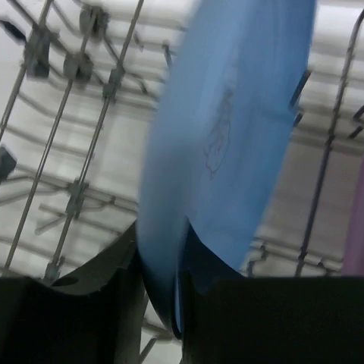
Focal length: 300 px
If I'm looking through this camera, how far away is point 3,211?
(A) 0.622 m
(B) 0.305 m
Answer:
B
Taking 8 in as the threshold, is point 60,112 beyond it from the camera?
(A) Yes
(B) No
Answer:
A
